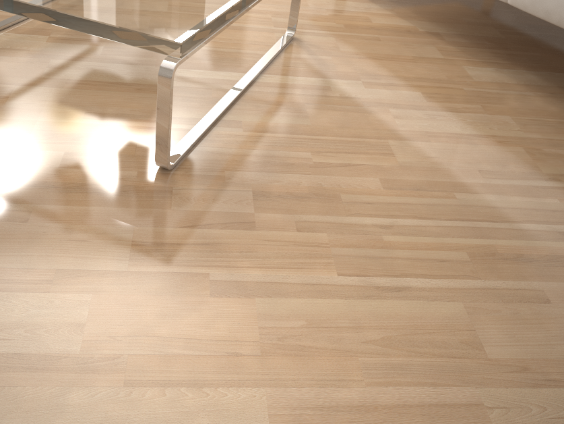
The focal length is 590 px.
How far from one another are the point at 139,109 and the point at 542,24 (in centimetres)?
154

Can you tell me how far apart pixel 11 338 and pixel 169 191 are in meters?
0.36

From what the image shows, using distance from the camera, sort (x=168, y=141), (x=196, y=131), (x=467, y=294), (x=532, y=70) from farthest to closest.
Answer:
(x=532, y=70)
(x=196, y=131)
(x=168, y=141)
(x=467, y=294)

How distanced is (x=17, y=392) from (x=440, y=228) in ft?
2.30

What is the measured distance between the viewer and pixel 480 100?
149cm

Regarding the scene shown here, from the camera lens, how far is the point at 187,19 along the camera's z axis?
1028 mm

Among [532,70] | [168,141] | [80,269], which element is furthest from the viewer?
[532,70]

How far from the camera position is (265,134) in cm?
123

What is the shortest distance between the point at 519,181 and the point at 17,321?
3.12ft

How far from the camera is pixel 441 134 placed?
1.33 m

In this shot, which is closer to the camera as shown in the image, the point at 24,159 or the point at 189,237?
the point at 189,237

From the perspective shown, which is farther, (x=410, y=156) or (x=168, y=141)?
(x=410, y=156)

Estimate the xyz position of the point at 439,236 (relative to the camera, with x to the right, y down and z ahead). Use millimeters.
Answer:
(268, 39, 1046)

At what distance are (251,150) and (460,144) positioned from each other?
1.54ft

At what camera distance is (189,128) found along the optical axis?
1206 millimetres

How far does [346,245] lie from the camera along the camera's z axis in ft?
3.27

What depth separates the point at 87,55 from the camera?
55.3 inches

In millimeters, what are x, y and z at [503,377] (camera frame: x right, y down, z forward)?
(290, 211, 840)

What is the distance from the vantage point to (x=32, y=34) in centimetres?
146

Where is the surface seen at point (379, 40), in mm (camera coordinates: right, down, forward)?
(295, -513, 1734)

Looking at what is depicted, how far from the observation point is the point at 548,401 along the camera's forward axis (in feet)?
2.69

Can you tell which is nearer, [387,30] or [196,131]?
[196,131]

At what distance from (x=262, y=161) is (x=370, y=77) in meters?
0.52
